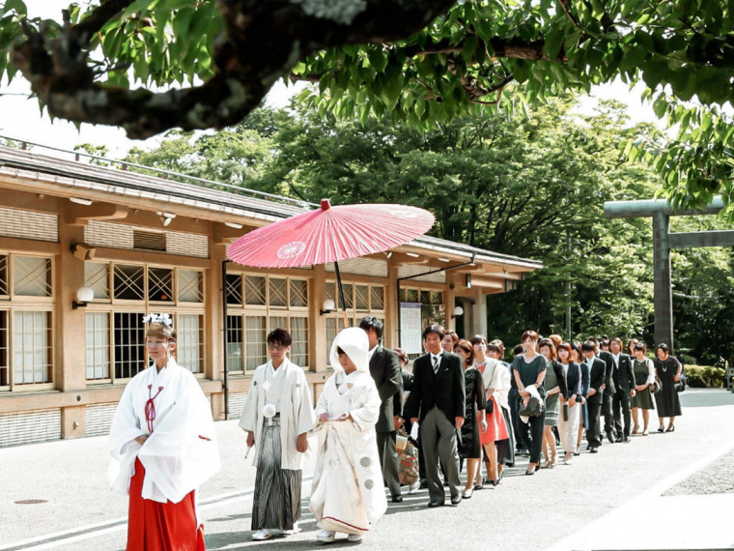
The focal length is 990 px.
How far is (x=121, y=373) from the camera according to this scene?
17344 millimetres

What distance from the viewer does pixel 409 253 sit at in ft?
83.1

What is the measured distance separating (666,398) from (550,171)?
17.1 m

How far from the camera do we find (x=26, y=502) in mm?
9922

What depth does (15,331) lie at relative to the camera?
15.2 m

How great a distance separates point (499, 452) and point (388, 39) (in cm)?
990

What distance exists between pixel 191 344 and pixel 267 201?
5030 millimetres

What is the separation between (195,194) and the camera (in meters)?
18.0

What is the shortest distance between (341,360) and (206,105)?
592cm

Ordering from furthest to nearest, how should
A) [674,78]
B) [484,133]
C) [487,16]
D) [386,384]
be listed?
1. [484,133]
2. [386,384]
3. [487,16]
4. [674,78]

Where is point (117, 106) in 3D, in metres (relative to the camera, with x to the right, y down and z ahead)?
(-0.65, -0.44, 2.58)

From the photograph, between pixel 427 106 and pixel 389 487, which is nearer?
pixel 427 106

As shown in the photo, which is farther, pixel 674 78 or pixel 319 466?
pixel 319 466

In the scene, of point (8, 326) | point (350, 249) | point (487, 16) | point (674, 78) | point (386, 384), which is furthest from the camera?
point (8, 326)

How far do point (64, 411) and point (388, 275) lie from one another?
40.4ft

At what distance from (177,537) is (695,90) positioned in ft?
14.5

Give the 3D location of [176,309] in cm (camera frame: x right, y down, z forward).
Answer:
(-357, 64, 1852)

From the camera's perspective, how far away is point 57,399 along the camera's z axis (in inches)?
610

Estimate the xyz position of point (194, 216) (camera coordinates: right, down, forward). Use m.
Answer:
(-2.93, -1.01, 16.83)

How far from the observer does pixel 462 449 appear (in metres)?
10.5

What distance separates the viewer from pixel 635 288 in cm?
3712

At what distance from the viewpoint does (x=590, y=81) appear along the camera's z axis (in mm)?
6355
